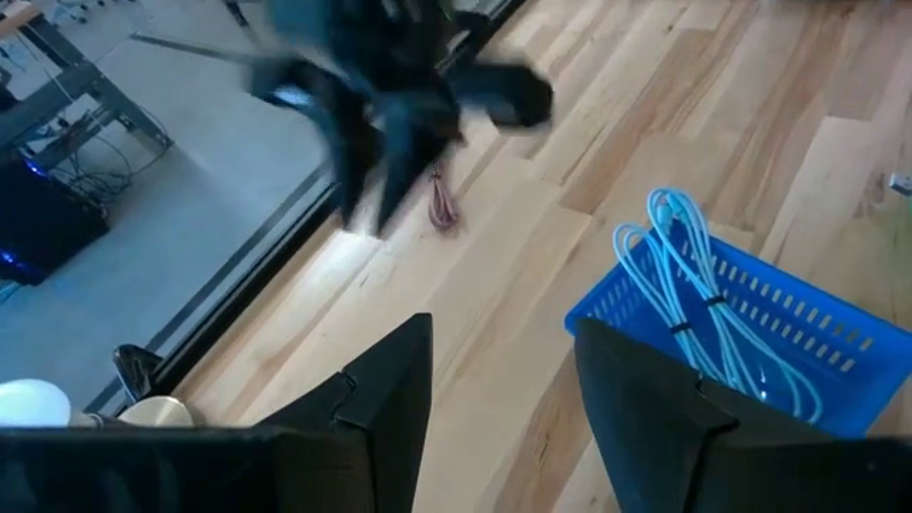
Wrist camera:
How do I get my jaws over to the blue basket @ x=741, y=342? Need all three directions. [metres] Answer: right: 0.184, down: 0.105, forward: 0.182
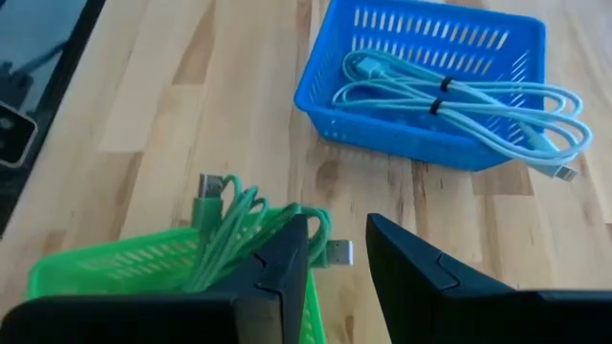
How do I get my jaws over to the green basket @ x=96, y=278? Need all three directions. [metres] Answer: left: 0.150, down: 0.077, forward: 0.064
